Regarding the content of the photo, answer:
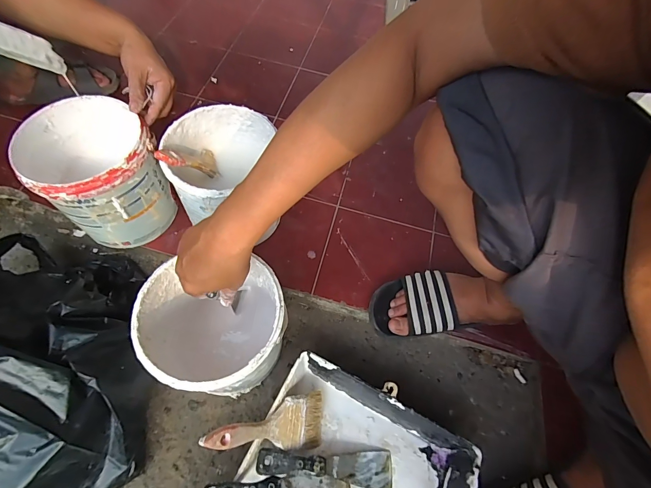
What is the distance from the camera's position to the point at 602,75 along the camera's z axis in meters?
0.192

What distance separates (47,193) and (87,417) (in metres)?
0.302

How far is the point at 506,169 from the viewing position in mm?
225

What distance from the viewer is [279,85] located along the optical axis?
879 millimetres

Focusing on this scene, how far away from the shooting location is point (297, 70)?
0.894 metres

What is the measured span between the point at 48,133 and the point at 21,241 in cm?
19.8

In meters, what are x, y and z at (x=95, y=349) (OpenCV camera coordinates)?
(-0.316, 0.145, 0.449)

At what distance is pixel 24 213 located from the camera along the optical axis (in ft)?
2.126

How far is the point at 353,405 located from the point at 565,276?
1.299ft

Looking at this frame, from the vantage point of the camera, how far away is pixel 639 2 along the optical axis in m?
0.167

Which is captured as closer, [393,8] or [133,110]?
[133,110]

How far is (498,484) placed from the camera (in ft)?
1.743

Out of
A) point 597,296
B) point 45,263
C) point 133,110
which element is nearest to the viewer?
point 597,296

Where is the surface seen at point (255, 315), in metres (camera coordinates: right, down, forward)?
(-0.124, 0.126, 0.585)

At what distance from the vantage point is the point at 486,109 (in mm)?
225

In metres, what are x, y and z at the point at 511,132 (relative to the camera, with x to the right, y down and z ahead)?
(0.120, -0.072, 0.218)

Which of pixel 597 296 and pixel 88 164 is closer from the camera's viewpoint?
pixel 597 296

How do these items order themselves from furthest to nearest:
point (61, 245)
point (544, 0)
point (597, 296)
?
point (61, 245), point (597, 296), point (544, 0)

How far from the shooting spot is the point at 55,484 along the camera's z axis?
407 mm

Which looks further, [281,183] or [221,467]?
[221,467]

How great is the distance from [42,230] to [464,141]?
781 millimetres

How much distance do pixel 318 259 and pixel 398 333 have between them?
19.4 cm

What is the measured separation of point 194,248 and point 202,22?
0.921 metres
